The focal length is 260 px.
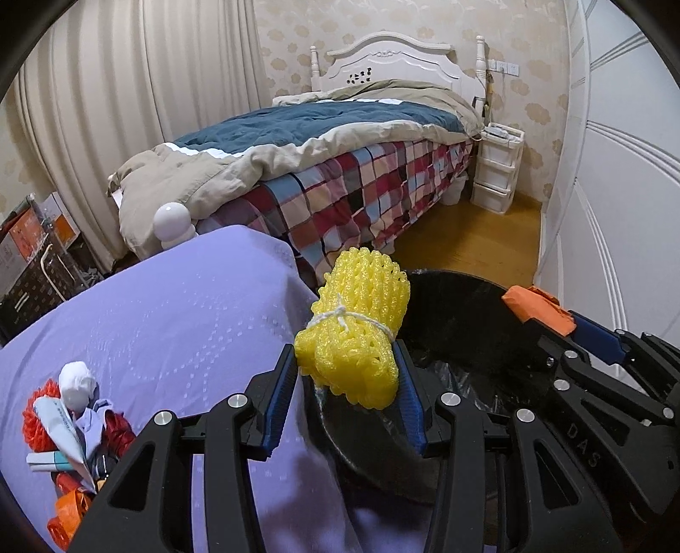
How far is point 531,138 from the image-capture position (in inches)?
48.94

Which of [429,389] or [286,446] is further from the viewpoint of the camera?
[286,446]

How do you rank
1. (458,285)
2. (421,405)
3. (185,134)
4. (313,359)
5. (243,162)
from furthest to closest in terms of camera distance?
1. (185,134)
2. (243,162)
3. (458,285)
4. (313,359)
5. (421,405)

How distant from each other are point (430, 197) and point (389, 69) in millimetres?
1354

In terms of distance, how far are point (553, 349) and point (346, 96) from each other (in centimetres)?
196.3

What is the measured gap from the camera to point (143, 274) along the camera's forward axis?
25.4cm

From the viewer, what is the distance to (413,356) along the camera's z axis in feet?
1.177

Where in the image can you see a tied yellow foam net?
(361, 328)

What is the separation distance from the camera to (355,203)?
2.166 feet

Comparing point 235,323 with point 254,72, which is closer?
point 235,323

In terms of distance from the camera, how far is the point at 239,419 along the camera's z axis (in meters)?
0.067

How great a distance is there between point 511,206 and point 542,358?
178.1cm

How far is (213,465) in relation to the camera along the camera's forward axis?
0.048 meters

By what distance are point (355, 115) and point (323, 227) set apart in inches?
17.35

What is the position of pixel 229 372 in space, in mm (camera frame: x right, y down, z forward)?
(-76, 58, 156)

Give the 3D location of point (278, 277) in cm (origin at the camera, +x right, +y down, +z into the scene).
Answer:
(-6.1, -0.8, 23.9)

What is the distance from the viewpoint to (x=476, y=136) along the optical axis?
1.233 m

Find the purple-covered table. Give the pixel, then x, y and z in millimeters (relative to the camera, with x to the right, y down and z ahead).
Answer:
(170, 323), at (-152, 34, 192)

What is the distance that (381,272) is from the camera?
0.394 feet
